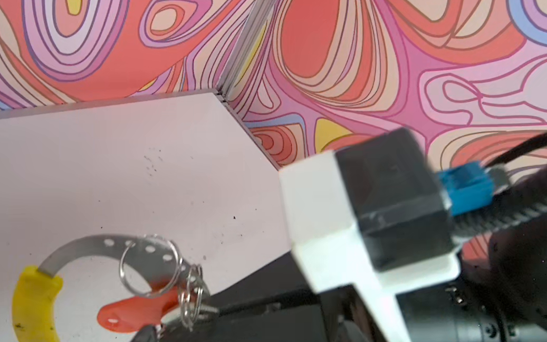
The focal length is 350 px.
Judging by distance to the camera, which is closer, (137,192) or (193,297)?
(193,297)

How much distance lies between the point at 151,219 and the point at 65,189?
5.90 inches

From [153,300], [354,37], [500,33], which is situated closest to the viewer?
[153,300]

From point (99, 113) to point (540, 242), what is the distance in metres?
0.755

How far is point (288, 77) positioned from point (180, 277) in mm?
801

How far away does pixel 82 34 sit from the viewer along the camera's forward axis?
2.078 feet

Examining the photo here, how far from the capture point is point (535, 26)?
588 mm

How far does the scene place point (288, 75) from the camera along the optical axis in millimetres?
907

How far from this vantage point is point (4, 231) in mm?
488

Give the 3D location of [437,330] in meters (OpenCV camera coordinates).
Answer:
(0.072, 0.066, 0.169)

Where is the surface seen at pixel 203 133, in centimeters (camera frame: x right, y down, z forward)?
(-17.2, -8.6, 84.9)

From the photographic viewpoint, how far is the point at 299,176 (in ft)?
0.381

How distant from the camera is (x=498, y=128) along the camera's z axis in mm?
656

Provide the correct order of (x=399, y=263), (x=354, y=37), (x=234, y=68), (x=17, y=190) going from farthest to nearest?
(x=234, y=68) → (x=354, y=37) → (x=17, y=190) → (x=399, y=263)

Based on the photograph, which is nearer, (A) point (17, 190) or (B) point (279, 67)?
(A) point (17, 190)

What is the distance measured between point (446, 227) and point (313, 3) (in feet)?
2.674

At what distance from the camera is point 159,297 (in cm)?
15.9

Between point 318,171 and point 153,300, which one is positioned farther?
point 153,300

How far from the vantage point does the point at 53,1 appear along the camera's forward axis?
0.559m

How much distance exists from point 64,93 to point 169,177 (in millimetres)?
274

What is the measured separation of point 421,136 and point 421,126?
0.019 metres

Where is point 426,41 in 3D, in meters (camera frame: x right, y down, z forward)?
(0.292, -0.235, 0.691)

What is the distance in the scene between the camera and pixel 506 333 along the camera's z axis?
173 millimetres
